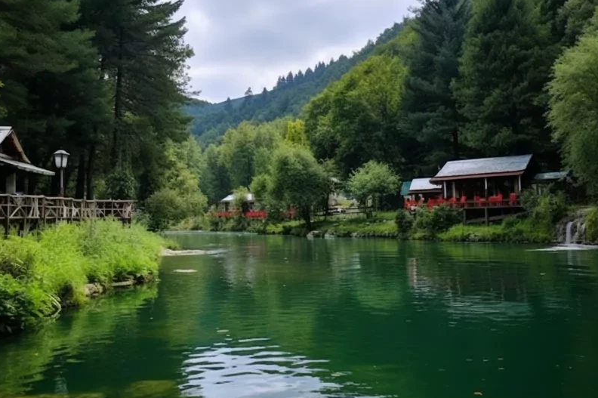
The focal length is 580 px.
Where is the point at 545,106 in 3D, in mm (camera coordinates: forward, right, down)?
(49715, 21213, -7991)

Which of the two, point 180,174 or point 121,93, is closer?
point 121,93

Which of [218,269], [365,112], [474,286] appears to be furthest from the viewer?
[365,112]

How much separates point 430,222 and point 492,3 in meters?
20.9

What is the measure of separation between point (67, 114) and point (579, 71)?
2960cm

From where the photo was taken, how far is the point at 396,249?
123 feet

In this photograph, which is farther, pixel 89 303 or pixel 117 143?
pixel 117 143

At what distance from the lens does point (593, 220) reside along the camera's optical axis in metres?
35.8

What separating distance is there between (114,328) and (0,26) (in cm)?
1634

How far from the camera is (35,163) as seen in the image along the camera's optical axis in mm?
34011

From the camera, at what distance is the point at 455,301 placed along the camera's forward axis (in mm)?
16287

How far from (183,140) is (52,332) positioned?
30.5 m

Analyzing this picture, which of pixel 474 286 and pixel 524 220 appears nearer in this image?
pixel 474 286

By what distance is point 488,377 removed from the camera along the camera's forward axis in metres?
9.06

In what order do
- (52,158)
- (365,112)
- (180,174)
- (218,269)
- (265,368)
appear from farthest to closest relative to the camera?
(365,112) → (180,174) → (52,158) → (218,269) → (265,368)

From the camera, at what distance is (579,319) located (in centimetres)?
1329

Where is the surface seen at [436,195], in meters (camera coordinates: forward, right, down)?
(59.55, 14.21, -0.31)

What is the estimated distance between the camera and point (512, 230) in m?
42.4

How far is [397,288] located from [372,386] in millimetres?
10512

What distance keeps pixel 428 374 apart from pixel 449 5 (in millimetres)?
62948

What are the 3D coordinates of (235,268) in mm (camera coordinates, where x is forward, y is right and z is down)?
(26934, -2977, 3241)

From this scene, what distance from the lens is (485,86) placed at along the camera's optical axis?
177 feet

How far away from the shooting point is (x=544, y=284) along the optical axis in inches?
755
